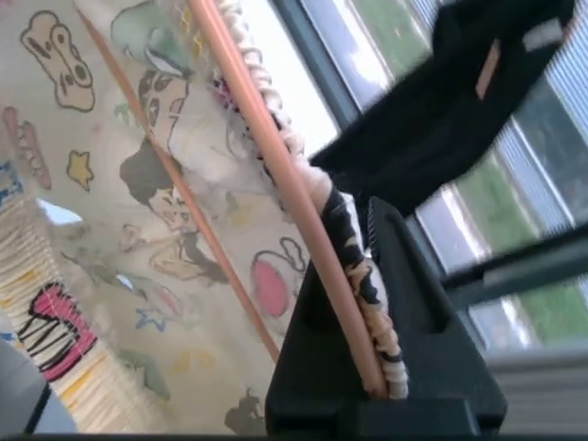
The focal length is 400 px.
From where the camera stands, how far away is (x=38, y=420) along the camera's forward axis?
0.749m

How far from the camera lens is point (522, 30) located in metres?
0.533

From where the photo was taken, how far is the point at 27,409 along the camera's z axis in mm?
727

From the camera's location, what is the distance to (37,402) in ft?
2.417

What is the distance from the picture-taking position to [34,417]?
2.409 feet

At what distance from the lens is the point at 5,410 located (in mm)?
713

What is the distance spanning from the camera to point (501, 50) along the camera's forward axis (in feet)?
1.898
